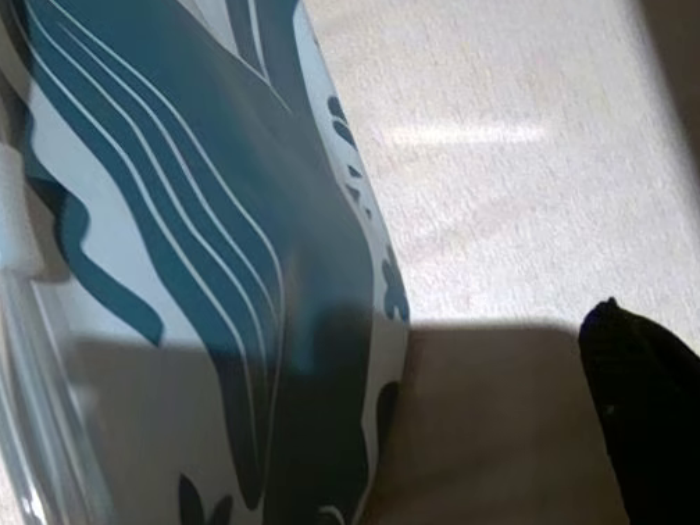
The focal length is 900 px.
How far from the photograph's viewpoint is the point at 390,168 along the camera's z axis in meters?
0.172

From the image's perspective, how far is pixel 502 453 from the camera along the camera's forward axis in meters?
0.162

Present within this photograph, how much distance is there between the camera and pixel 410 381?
0.164 metres

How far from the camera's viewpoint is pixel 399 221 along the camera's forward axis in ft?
0.557

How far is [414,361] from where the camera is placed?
0.165 m

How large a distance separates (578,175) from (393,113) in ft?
0.115

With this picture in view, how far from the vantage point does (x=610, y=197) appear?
0.170 meters

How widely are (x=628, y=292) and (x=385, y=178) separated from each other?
0.155 ft

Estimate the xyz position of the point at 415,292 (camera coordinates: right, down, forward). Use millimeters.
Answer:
(11, 6, 168)

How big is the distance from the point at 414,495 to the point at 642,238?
6.0 cm

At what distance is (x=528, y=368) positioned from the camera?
0.165 meters

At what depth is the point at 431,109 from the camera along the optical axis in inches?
6.84

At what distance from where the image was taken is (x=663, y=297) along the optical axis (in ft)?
0.544

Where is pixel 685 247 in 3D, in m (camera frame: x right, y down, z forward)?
(0.057, -0.002, 0.168)

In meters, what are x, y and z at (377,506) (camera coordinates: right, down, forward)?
(0.005, 0.044, 0.161)
